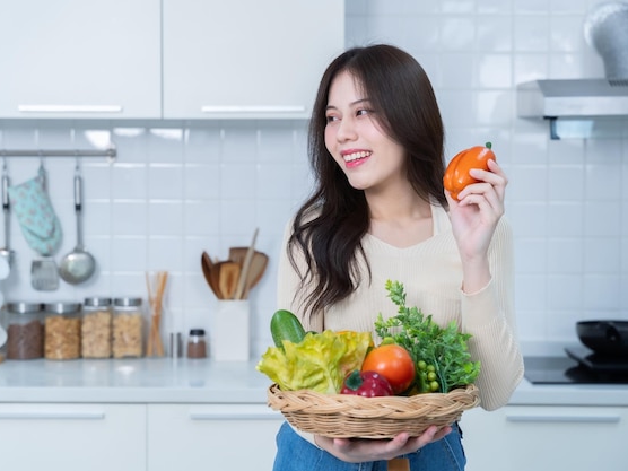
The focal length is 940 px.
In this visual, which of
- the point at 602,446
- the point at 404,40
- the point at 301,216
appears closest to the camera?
the point at 301,216

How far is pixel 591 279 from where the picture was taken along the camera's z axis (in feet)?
10.6

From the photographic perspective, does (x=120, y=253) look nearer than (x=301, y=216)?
No

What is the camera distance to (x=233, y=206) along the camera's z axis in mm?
3252

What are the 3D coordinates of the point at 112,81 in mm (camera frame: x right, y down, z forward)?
(-614, -468, 2841)

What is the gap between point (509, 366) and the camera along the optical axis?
5.52 ft

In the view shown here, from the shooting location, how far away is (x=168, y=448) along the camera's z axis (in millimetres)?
2645

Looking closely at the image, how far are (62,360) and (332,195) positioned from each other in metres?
1.55

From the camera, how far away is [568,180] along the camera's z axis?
3.22 m

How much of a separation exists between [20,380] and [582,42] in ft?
7.01

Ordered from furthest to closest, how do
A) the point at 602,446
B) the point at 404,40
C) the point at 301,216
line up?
the point at 404,40, the point at 602,446, the point at 301,216

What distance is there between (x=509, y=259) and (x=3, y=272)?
190 cm

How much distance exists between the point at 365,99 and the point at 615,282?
70.4 inches

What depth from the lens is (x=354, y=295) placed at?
71.4 inches

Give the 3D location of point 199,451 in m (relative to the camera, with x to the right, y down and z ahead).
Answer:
(-0.33, 0.61, 2.65)

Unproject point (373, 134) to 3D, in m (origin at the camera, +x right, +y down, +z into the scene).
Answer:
(0.11, -0.19, 1.74)

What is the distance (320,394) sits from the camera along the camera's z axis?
1413 mm

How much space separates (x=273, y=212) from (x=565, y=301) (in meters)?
1.05

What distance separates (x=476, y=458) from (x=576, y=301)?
829 millimetres

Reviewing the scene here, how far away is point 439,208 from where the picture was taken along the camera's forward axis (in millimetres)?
1886

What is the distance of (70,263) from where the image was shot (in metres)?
3.20

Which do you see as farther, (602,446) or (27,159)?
(27,159)
